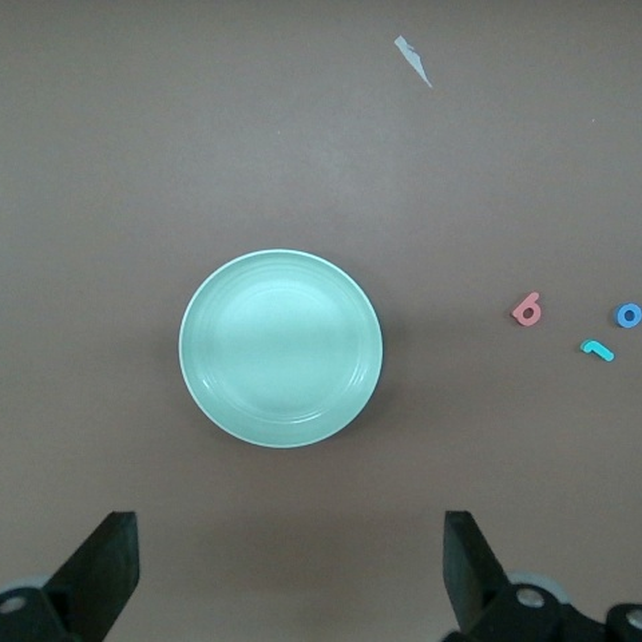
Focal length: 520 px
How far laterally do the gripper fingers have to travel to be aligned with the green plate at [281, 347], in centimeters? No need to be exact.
Just about 3 cm left.
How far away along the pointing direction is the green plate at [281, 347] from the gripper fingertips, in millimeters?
That'd be 365 mm.
